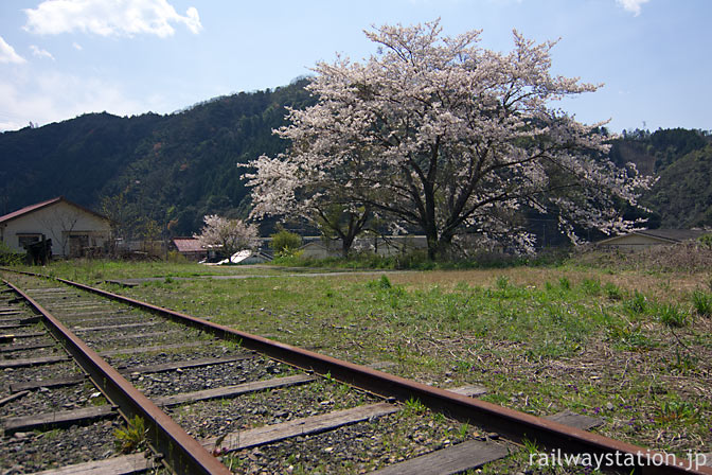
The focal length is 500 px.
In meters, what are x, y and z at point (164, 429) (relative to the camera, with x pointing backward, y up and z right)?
(-2.54, -0.97, -0.97)

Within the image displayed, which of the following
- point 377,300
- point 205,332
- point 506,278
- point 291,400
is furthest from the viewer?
point 506,278

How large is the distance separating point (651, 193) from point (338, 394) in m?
63.0

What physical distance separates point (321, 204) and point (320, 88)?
545 centimetres

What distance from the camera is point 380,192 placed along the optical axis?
24.0 metres

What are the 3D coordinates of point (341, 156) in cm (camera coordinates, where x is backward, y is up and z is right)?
(-2319, 373, -66)

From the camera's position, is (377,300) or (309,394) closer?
(309,394)

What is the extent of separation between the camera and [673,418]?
2.91 meters

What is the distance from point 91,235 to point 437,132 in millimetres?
39414

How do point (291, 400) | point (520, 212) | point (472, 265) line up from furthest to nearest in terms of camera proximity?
1. point (520, 212)
2. point (472, 265)
3. point (291, 400)

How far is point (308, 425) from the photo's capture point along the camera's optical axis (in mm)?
2926

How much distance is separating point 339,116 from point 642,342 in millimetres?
19295

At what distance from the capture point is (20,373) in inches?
168

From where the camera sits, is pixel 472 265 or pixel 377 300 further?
pixel 472 265

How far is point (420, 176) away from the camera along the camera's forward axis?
2328 cm

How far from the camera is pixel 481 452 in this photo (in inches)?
98.4

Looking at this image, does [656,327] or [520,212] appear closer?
[656,327]

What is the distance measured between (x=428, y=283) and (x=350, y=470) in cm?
855

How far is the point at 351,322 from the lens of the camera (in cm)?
649

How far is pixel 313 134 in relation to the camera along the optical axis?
77.3 ft

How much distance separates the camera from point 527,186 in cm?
2200

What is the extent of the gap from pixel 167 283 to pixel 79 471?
10969 mm

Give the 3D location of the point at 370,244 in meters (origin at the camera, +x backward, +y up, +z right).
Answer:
(-35.00, -0.48, 0.99)
